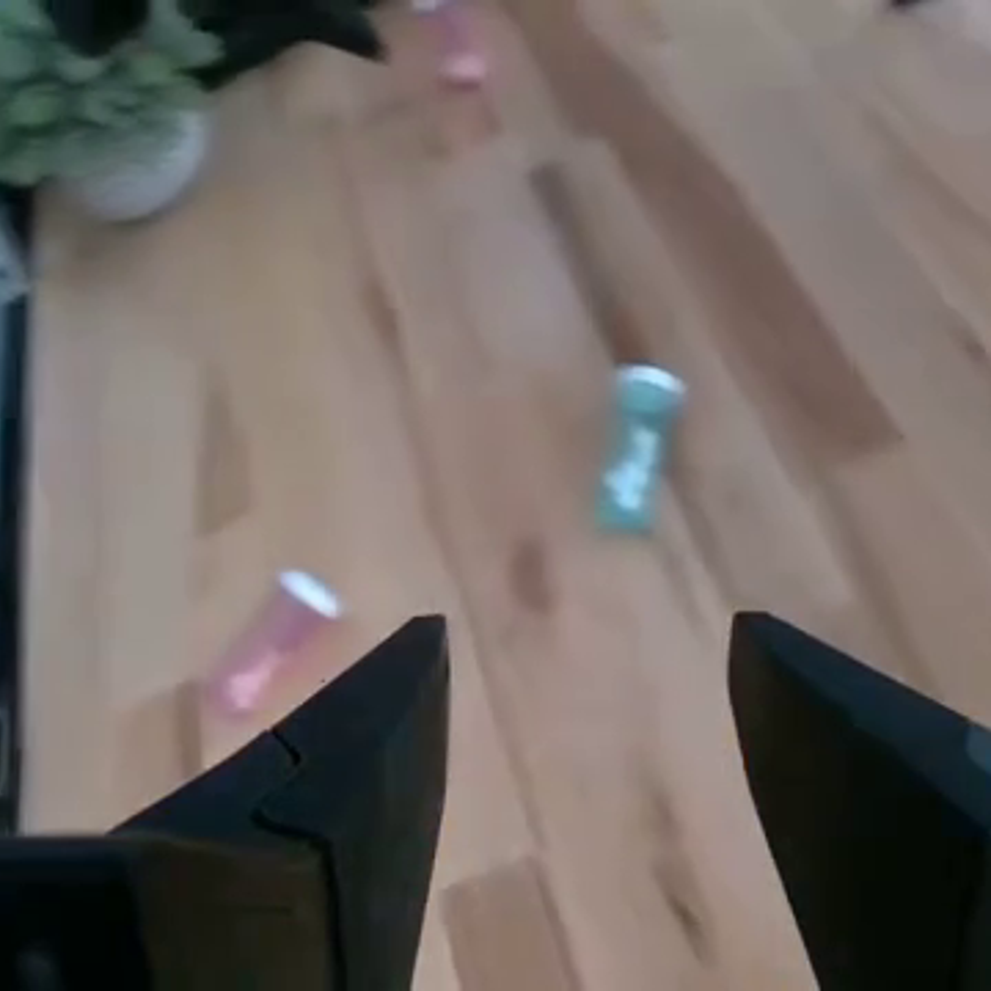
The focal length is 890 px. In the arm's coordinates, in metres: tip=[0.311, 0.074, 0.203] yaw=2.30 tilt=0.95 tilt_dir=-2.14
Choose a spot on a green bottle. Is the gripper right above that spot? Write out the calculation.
Green bottle: at (651, 389)
Where the gripper would land: (785, 879)
Gap right in the image ≈ -0.024 m
Gap up in the image ≈ 0.179 m
Image right, in the arm's axes = (cos(yaw), sin(yaw)) = (cos(2.30), sin(2.30)) = (-0.666, 0.746)
Image up, in the arm's axes = (-sin(yaw), cos(yaw)) = (-0.746, -0.666)
Move = gap right · image right + gap up · image up = -0.024 · (-0.666, 0.746) + 0.179 · (-0.746, -0.666) = (-0.118, -0.137) m
Target = tip + move = (0.311, 0.074) + (-0.118, -0.137) = (0.193, -0.063) m
Length of the move = √((-0.118)² + (-0.137)²) = 0.181 m
Lined up (within 0.02 m)? 0.181 ≥ 0.02, so no
